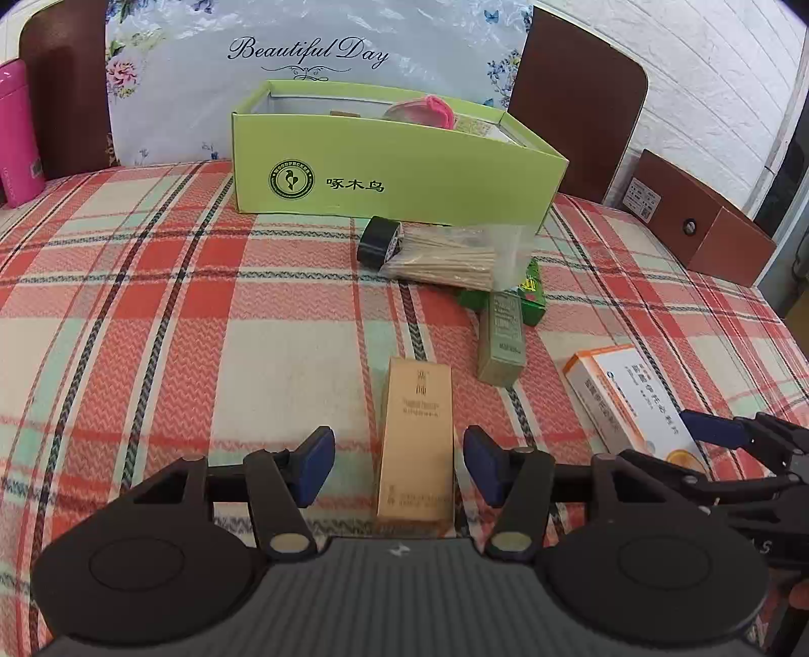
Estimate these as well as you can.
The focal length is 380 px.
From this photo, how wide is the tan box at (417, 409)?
Just about 30 millimeters.
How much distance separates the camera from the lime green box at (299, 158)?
254 millimeters or so.
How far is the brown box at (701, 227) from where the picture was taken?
It's roughly 369 millimeters from the lens.
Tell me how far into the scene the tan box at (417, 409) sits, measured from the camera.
Its depth is about 164 millimeters.
